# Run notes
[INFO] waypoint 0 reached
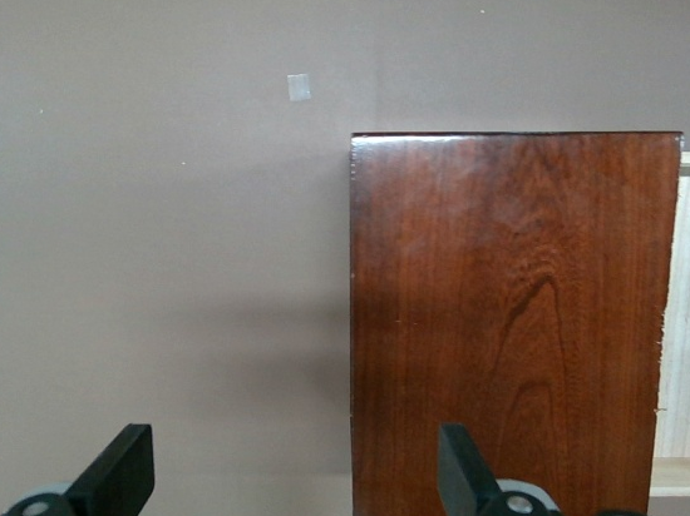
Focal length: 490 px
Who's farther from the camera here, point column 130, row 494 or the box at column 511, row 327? box at column 511, row 327
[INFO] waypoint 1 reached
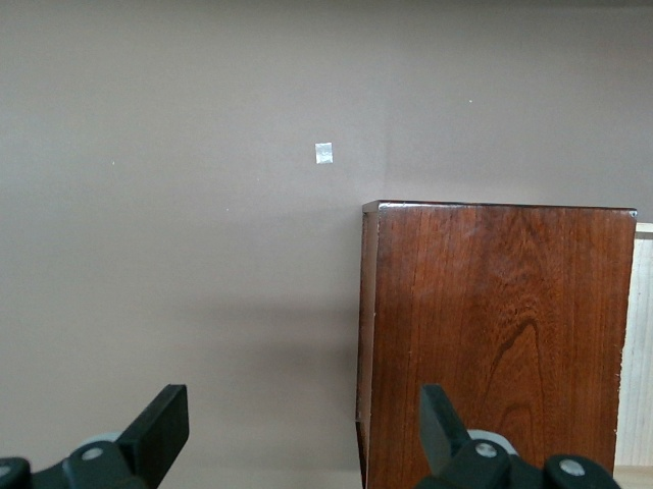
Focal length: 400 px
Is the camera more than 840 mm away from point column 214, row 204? no
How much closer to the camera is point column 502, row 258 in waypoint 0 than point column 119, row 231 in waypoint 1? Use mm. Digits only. 199
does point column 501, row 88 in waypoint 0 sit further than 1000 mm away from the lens no
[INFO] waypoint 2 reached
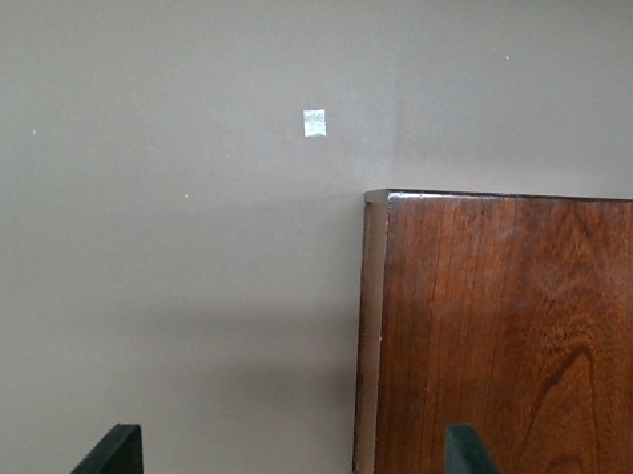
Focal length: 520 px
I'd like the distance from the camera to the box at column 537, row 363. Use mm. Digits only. 388
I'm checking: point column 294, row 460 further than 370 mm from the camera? yes
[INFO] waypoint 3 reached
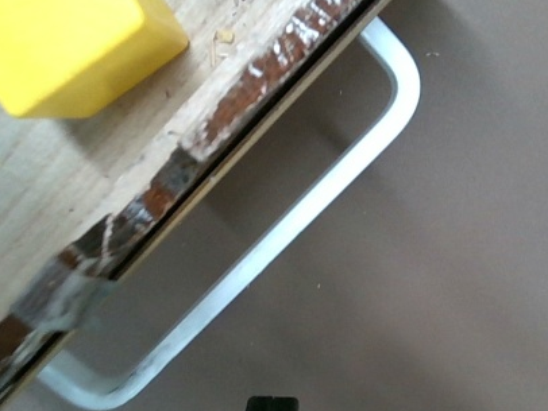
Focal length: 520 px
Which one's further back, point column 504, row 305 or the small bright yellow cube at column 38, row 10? point column 504, row 305
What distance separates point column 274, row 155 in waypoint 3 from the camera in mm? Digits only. 310
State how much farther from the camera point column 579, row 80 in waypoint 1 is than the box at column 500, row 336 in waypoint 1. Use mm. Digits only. 182
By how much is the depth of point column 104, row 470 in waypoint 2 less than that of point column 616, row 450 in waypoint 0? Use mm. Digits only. 292
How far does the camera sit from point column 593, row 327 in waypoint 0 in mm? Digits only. 402
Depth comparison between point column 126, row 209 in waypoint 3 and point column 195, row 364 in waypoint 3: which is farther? point column 195, row 364 in waypoint 3
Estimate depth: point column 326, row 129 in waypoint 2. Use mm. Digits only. 581
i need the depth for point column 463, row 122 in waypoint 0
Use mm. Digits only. 580
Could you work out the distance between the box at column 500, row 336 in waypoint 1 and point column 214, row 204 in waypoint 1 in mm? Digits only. 422
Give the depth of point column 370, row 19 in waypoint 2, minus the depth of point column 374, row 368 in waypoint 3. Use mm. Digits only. 251
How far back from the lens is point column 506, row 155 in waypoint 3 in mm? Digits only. 295
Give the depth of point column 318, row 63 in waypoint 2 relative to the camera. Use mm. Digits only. 575
